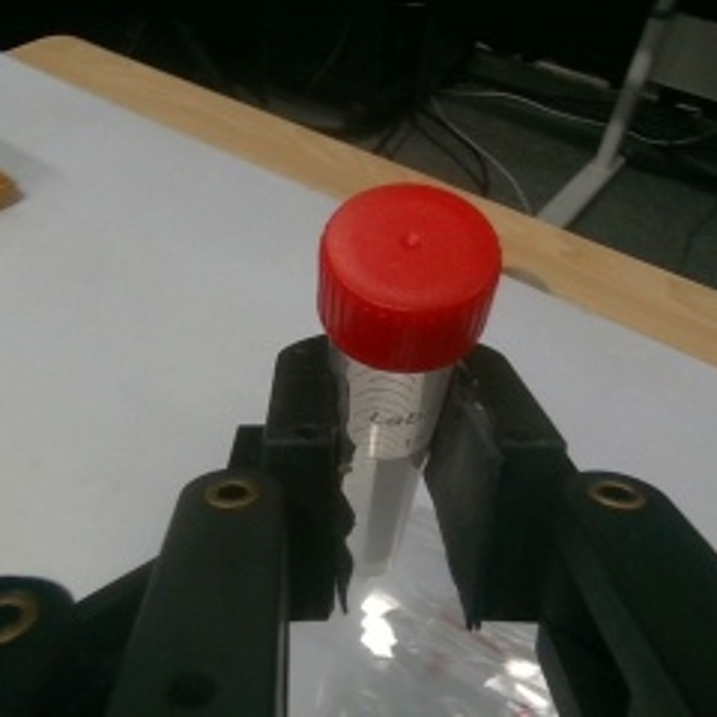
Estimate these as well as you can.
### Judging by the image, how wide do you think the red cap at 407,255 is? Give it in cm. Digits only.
1.9

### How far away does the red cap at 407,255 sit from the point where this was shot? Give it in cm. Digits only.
7.3

